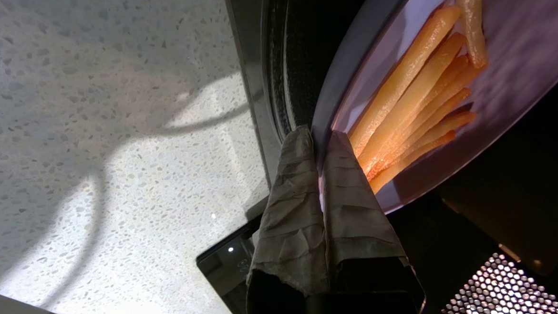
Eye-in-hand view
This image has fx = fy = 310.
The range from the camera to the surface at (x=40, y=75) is 5.0 inches.
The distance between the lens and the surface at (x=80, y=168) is 6.5 inches.
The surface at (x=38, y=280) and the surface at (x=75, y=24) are 6.7 inches apart.
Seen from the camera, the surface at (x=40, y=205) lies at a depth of 6.5 inches.
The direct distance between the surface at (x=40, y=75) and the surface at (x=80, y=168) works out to 2.2 inches.
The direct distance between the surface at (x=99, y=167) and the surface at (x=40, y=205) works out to 1.4 inches.
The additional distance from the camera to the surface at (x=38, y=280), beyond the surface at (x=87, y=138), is 1.7 inches.
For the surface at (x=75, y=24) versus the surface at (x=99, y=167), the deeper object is the surface at (x=99, y=167).
